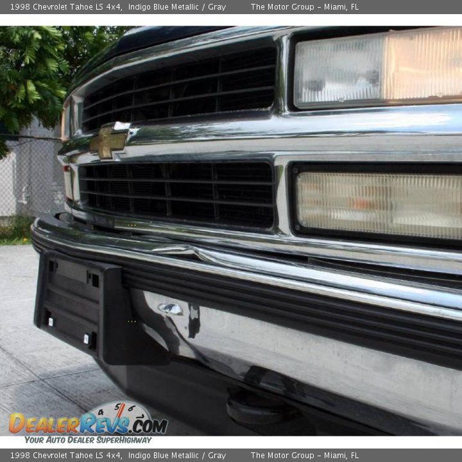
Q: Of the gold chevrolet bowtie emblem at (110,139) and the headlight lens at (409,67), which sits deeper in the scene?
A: the gold chevrolet bowtie emblem
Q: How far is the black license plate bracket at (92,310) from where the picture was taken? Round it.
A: 179 centimeters
